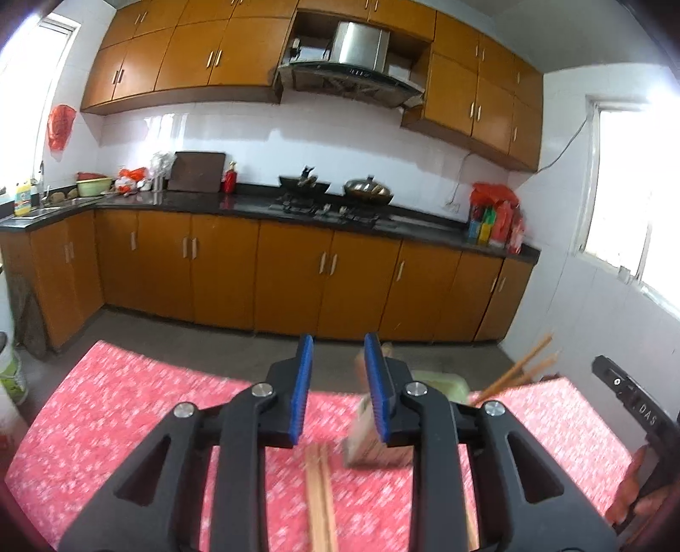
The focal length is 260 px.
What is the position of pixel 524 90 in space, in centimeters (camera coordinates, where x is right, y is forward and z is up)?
(144.8, 123.4, 145.5)

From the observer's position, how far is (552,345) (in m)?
1.299

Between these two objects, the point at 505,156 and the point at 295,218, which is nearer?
the point at 295,218

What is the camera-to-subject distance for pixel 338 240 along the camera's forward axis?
132.5cm

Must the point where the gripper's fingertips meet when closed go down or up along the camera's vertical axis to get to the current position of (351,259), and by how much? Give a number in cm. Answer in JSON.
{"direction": "up", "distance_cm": 12.9}

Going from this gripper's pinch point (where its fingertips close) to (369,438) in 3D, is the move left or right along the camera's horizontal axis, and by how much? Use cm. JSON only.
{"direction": "right", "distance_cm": 3.6}

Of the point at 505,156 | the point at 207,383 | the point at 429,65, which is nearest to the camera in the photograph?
the point at 207,383

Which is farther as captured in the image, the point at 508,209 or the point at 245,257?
the point at 508,209

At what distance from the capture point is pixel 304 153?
163.4 centimetres

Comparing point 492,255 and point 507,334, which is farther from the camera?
point 507,334

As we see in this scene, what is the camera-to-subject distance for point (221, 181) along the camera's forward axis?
5.179 feet

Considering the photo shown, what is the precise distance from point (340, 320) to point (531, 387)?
1.130 metres

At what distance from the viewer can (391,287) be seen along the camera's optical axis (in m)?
1.470

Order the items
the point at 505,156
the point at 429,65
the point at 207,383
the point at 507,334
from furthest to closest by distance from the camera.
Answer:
1. the point at 507,334
2. the point at 505,156
3. the point at 429,65
4. the point at 207,383

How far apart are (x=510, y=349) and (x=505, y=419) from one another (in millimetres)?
2179

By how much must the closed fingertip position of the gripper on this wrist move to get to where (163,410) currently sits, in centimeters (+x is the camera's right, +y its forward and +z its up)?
(-26.7, 16.2, -16.9)

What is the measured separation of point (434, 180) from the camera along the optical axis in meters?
1.813

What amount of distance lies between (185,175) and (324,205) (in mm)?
1033

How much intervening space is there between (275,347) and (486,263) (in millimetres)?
1413

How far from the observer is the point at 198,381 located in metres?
0.372

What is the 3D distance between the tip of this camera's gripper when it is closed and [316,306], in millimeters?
1335

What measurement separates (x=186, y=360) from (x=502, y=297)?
2046mm

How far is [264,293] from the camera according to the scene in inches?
54.37

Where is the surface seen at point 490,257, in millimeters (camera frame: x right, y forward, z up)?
(981, 1484, 125)

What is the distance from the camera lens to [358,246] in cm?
135.0

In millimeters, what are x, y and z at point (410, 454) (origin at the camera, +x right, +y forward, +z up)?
(96, 282, -238)

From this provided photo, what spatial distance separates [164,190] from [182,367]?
1.248 m
